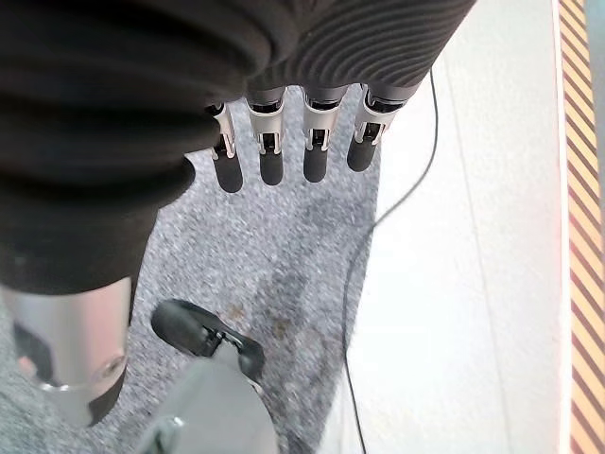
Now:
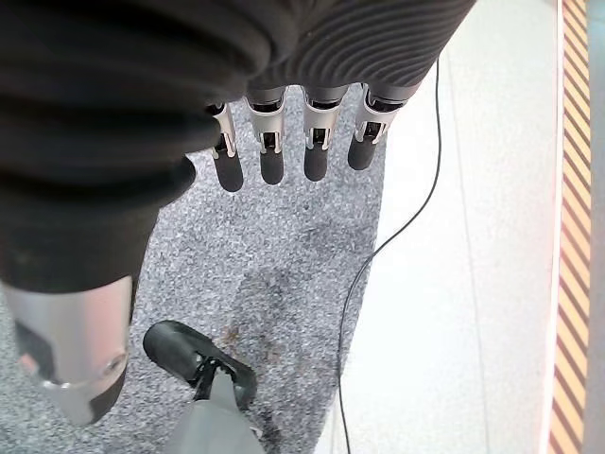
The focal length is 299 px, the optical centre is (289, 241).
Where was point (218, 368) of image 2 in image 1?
[224, 339]
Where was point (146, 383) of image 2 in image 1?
[156, 360]
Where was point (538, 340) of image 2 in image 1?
[552, 305]
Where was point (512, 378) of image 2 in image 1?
[527, 345]
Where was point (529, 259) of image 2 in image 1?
[538, 225]
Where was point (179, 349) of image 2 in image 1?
[186, 325]
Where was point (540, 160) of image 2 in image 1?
[542, 125]
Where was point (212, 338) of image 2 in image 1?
[217, 314]
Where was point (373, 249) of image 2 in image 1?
[374, 220]
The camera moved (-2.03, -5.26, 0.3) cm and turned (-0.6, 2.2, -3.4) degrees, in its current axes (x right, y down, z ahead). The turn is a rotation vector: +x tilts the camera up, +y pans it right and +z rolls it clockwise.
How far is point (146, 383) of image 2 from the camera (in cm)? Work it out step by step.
In image 1: (156, 360)
Lens distortion: small
Without the rotation = (156, 360) rotated by (0.6, -2.2, 3.4) degrees = (136, 350)
Disparity in y = 350 - 383 = -33 px
Pixels from centre = 350 - 241 = 109 px
Depth = (focal length · move down - pixels from centre · move ahead) / disparity = (299 · (-5.26) - 109 · 0.3) / (-33) = (-1572.74 - 32.7) / (-33) = -1605.44 / (-33) = 48.6 cm
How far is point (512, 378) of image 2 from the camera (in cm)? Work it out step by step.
In image 1: (527, 345)
Lens distortion: small
Without the rotation = (527, 345) rotated by (0.6, -2.2, 3.4) degrees = (502, 352)
Disparity in y = 352 - 378 = -26 px
Pixels from centre = 352 - 241 = 111 px
Depth = (focal length · move down - pixels from centre · move ahead) / disparity = (299 · (-5.26) - 111 · 0.3) / (-26) = (-1572.74 - 33.3) / (-26) = -1606.04 / (-26) = 61.8 cm
